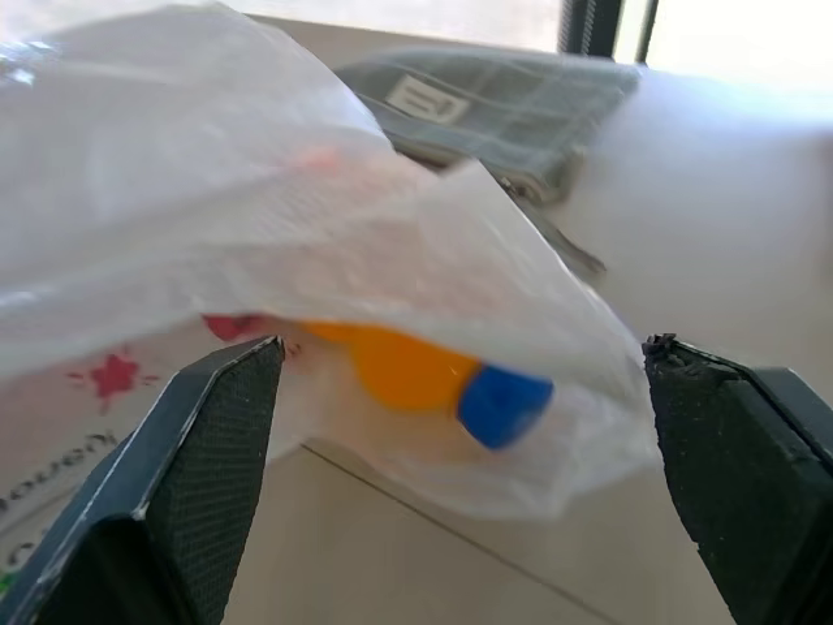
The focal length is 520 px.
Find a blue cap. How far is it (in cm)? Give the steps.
Pixel: (513, 406)
Opposite edges: (473, 379), (532, 425)
Size in the image = sqrt((532 - 473)**2 + (425 - 379)**2) = 75 px
Real size ~ 2.4 cm
Distance = focal length * real size / size in the image = 520 * 2.4 / 75 = 16.6 cm
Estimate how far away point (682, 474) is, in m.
0.085
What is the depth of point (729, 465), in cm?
7.2
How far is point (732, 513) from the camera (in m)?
0.071
